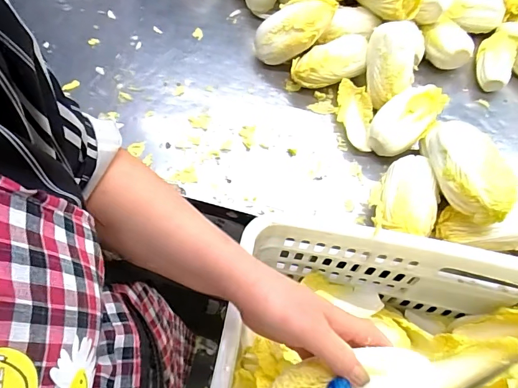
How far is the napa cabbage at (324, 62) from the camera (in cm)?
68.9
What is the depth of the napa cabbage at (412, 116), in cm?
62.8
